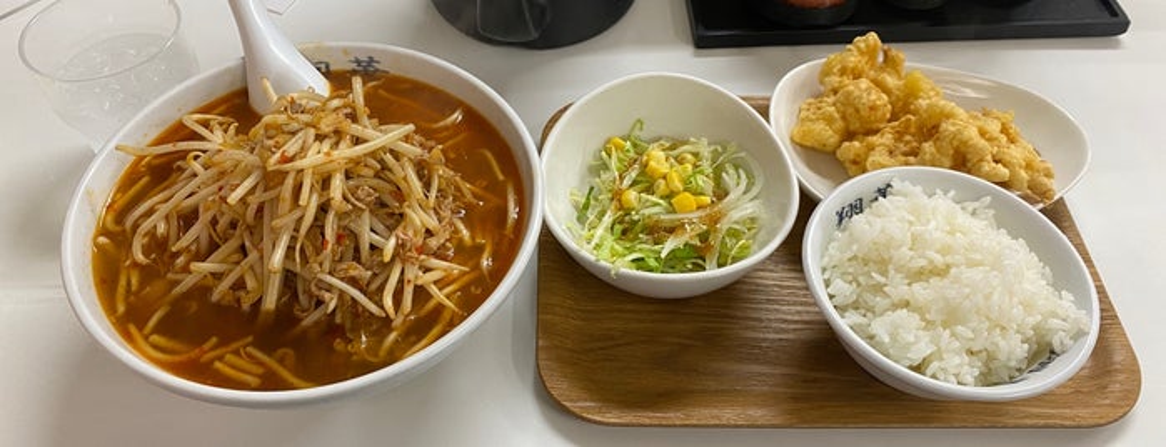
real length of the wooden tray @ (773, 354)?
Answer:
Estimated 28.0 cm.
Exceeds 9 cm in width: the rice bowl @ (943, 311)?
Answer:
Yes
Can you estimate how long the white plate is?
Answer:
I'd put the white plate at 17.5 cm.
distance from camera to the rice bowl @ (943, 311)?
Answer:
It's 52.1 cm away.
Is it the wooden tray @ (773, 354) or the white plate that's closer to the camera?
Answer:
The wooden tray, I think.
